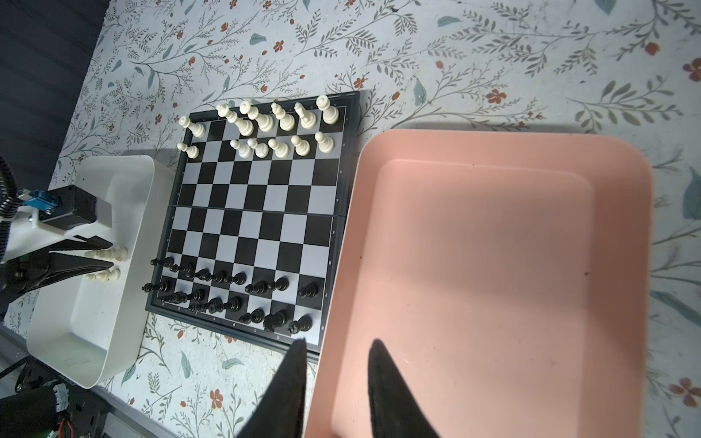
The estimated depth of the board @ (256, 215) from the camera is 0.270m.
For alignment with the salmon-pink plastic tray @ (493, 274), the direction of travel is right.
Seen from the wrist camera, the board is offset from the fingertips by 0.086m left.
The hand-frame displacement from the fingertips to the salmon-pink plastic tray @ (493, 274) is 0.127m right, 0.043m down and 0.093m forward.
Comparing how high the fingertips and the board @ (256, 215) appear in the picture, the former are lower.
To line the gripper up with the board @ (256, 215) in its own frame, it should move 0.086m left and 0.036m down.
